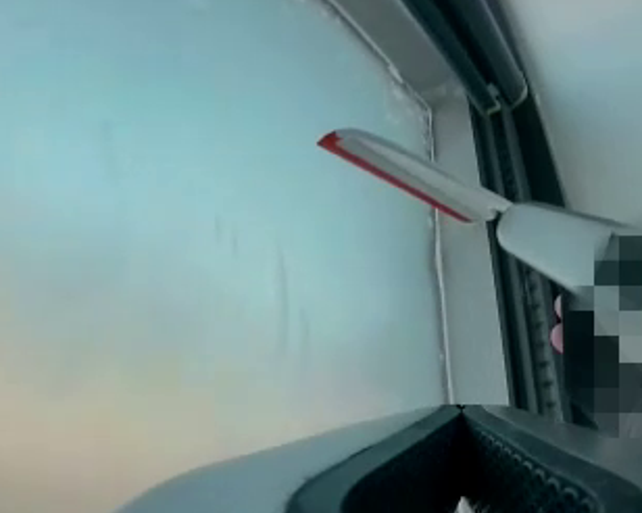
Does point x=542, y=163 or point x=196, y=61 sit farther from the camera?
Point x=542, y=163
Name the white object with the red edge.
A squeegee or scraper
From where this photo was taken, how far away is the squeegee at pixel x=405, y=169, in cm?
Roughly 15.7 centimeters
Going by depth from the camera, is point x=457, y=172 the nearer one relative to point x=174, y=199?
Nope
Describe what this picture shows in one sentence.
A white tool with a red edge is held in front of a pale, frosted-looking pane with a light frame and dark strips along its right side, with a dark gripper part at the bottom.
